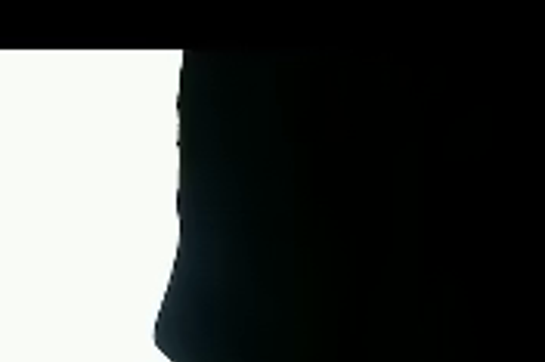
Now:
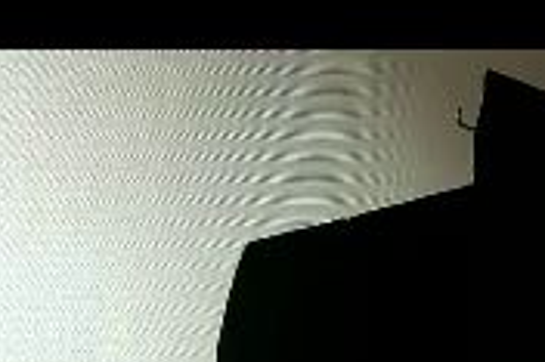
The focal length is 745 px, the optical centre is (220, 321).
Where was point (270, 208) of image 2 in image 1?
out of view
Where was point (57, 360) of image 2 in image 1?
out of view
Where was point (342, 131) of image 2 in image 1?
out of view
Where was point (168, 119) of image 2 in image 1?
out of view
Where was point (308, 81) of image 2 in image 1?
out of view
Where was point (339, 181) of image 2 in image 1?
out of view
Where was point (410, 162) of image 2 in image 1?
out of view
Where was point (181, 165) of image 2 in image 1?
out of view
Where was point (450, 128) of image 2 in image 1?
out of view
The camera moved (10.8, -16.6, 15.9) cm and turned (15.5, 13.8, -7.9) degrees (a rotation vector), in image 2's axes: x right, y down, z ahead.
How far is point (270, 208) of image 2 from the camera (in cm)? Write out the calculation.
Same point in image 1: out of view, so can't triangulate
Estimated depth: about 18.2 cm
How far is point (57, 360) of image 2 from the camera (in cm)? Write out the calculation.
Same point in image 1: out of view, so can't triangulate
Estimated depth: about 16.3 cm
